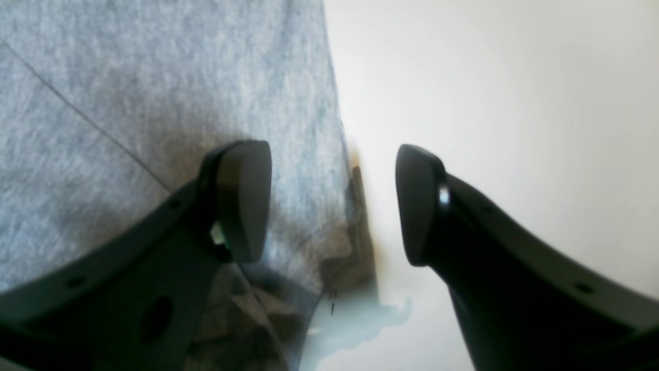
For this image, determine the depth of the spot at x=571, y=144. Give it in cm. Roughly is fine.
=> Roughly 20 cm.
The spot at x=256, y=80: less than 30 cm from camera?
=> Yes.
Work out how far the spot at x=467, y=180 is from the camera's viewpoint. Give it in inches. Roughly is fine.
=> Roughly 7 in.
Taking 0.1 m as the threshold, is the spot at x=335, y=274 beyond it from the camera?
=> Yes.
